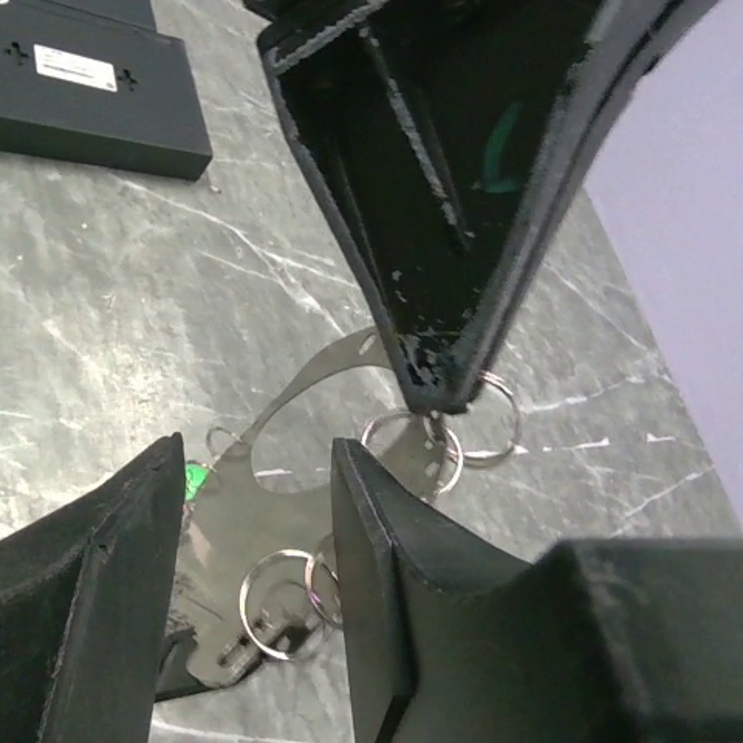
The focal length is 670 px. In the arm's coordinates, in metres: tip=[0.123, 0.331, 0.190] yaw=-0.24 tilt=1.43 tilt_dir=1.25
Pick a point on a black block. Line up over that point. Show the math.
Black block: at (61, 84)
Where the gripper would land: (56, 598)
Offset right in the picture ~ -0.052 m
Offset up in the picture ~ 0.269 m
Picture right, in the arm's axes = (cos(yaw), sin(yaw)) = (cos(-0.24), sin(-0.24)) = (0.971, -0.238)
Picture up, in the arm's axes = (-sin(yaw), cos(yaw)) = (0.238, 0.971)
Move = offset right * picture right + offset up * picture up = -0.052 * (0.971, -0.238) + 0.269 * (0.238, 0.971) = (0.014, 0.274) m
Goal = tip + move = (0.123, 0.331) + (0.014, 0.274) = (0.137, 0.605) m
Distance to move = sqrt(0.014**2 + 0.274**2) = 0.274 m
Lined up to begin with (within 0.02 m)? 0.274 >= 0.02, so no
